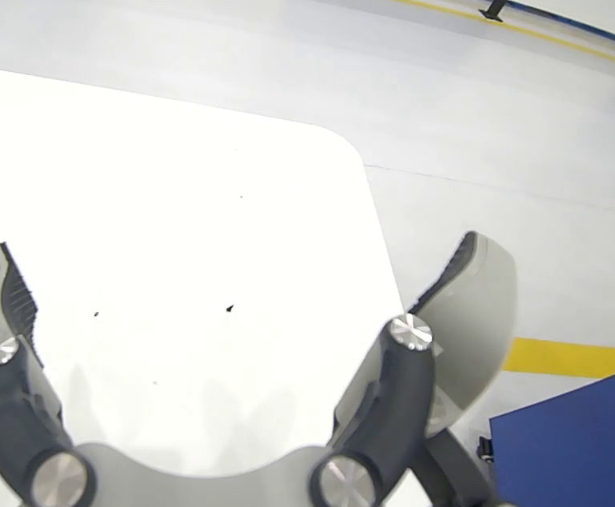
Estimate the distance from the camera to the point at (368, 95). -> The point at (368, 95) appears at a camera distance of 5.8 feet.
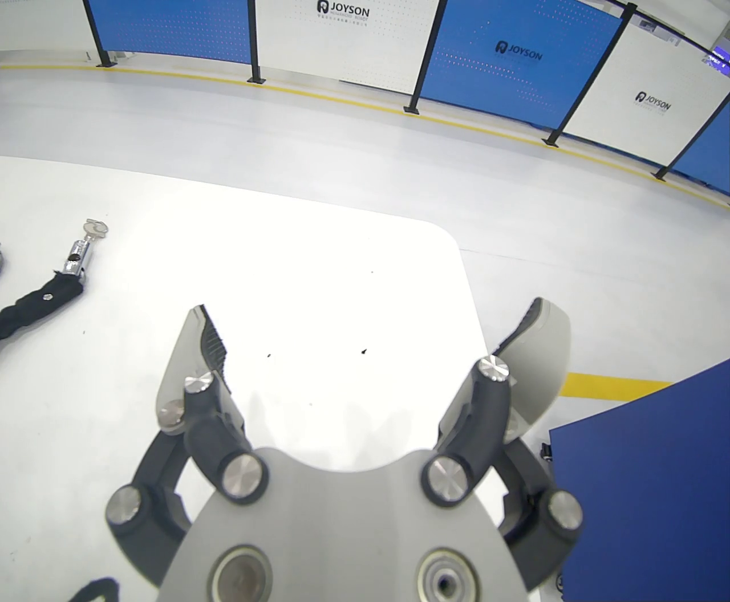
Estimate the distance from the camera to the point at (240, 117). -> The point at (240, 117) appears at a camera distance of 6.3 feet.
